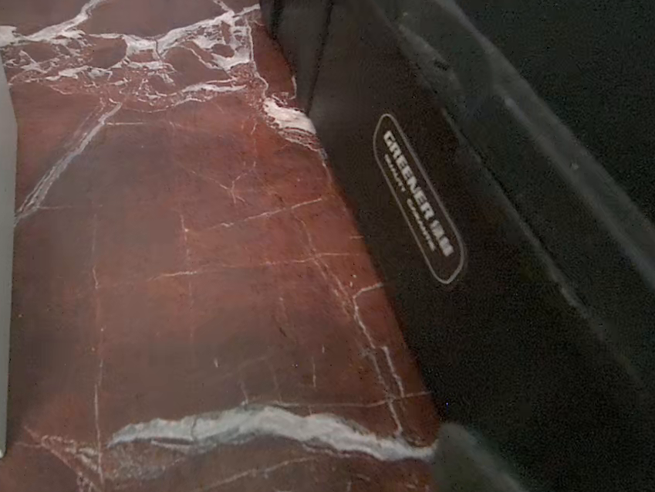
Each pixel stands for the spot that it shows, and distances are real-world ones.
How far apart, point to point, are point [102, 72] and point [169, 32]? 56 mm
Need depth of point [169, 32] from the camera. 304 mm
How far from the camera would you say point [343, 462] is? 196 mm
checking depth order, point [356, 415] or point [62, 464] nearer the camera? point [62, 464]
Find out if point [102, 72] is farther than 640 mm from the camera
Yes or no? no
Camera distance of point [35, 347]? 183 mm
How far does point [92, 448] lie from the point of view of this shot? 172 mm
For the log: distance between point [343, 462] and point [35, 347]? 116 mm
